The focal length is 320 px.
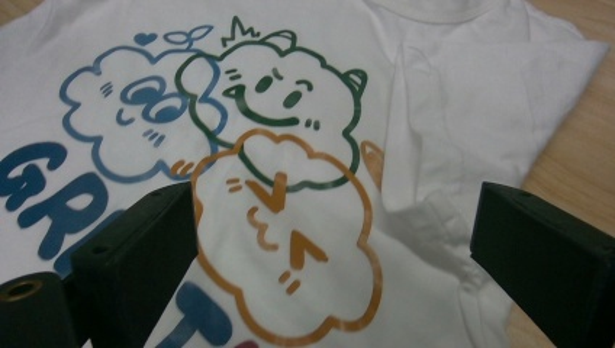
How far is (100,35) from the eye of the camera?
20.3 cm

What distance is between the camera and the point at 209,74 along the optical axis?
187 millimetres

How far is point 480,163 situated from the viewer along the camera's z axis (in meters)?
0.160

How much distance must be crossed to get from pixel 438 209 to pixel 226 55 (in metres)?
0.151

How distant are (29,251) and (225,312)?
9.7 cm

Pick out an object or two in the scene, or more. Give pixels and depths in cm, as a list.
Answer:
- orange cloud (290, 239): 14.4 cm

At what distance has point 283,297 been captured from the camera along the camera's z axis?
0.440 feet

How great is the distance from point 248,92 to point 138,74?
6.9 cm

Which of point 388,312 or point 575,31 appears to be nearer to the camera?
point 388,312

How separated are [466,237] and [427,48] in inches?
4.89

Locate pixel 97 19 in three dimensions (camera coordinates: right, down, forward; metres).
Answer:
(-0.140, -0.103, 0.209)

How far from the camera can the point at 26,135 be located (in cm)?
17.1

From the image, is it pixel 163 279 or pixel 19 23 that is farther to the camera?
pixel 19 23

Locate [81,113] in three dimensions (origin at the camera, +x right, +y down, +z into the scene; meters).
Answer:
(-0.127, -0.034, 0.177)

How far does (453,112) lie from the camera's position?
0.572 ft

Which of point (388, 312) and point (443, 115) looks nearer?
point (388, 312)

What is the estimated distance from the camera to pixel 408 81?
0.184 metres

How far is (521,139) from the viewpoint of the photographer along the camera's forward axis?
6.50 inches
